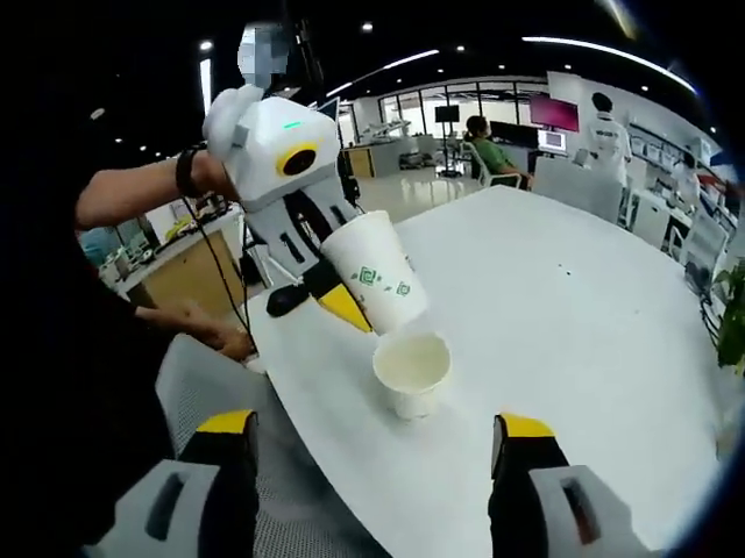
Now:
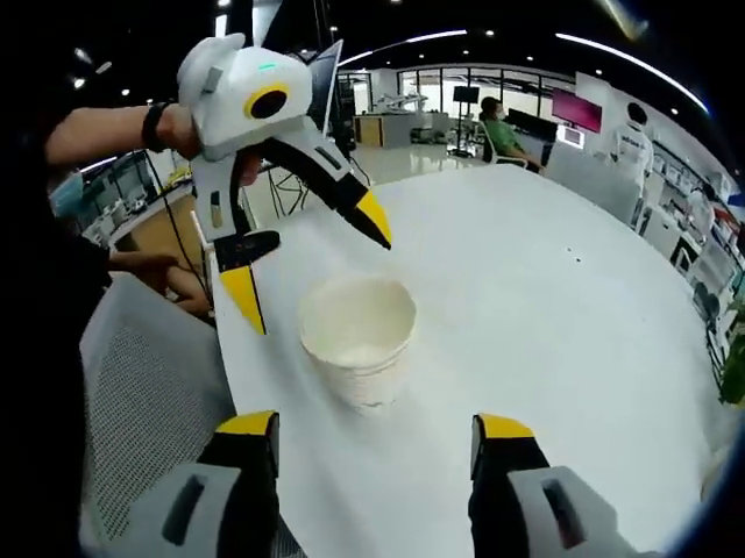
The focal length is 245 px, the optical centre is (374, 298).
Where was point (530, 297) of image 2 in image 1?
[528, 315]
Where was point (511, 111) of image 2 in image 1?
[492, 123]
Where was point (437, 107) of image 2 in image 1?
[420, 130]
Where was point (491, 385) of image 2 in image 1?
[505, 390]
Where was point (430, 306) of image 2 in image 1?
[449, 336]
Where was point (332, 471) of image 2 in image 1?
[395, 472]
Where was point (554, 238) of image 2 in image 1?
[546, 257]
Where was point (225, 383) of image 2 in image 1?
[285, 420]
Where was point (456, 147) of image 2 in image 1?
[445, 167]
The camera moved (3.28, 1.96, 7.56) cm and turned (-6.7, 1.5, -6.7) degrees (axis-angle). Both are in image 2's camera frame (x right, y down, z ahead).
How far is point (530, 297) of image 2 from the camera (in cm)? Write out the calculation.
Same point in image 1: (528, 315)
Lens distortion: too large to triangulate
Estimated depth ≈ 30.5 cm
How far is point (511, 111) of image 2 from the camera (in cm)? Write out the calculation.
Same point in image 1: (492, 123)
Lens distortion: too large to triangulate
Estimated depth ≈ 284.3 cm
